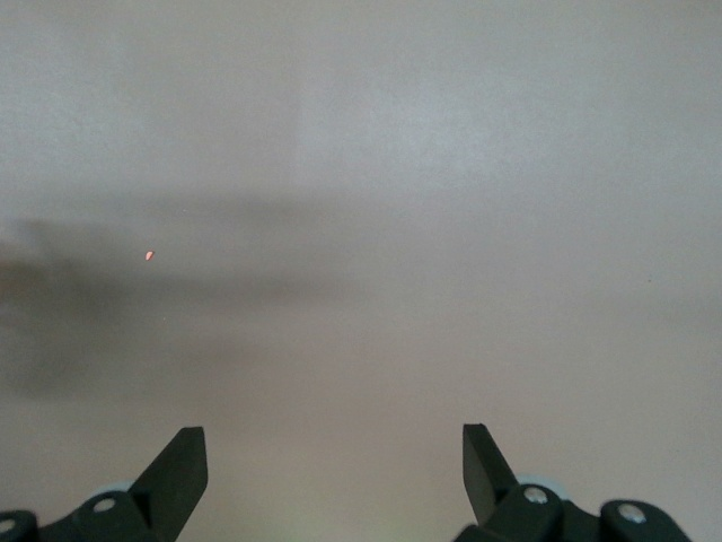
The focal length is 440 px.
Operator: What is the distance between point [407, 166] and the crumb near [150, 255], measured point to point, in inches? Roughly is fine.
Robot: 13
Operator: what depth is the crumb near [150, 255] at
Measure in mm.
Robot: 547
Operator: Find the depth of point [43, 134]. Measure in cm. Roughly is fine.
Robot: 51
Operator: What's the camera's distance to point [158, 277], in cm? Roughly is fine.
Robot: 55
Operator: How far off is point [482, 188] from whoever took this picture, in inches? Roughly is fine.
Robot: 21
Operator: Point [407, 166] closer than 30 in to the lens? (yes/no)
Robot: Yes.
